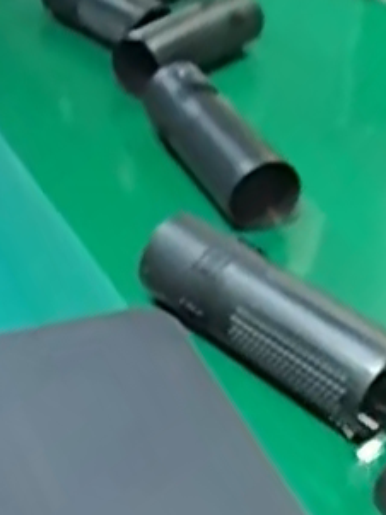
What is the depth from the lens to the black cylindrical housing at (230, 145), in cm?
77.8
